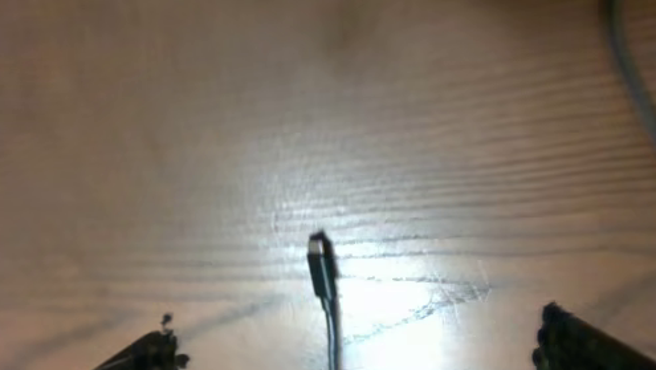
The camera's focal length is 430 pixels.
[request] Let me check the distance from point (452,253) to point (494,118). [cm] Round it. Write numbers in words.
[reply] seven centimetres
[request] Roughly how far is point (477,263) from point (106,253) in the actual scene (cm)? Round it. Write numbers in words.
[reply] nineteen centimetres
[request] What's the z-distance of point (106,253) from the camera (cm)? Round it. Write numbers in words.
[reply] twenty-two centimetres
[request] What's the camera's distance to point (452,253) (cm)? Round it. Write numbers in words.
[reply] twenty centimetres
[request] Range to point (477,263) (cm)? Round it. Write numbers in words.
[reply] twenty centimetres
